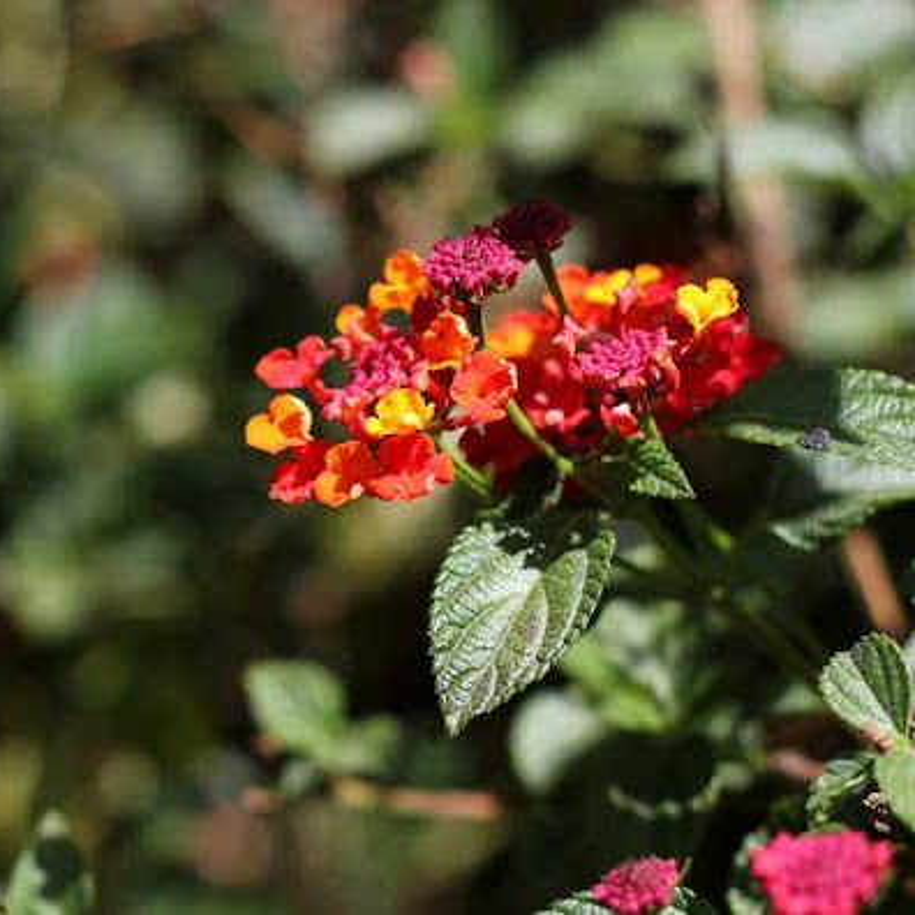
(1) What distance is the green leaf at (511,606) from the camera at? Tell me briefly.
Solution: Maybe 10.0 in.
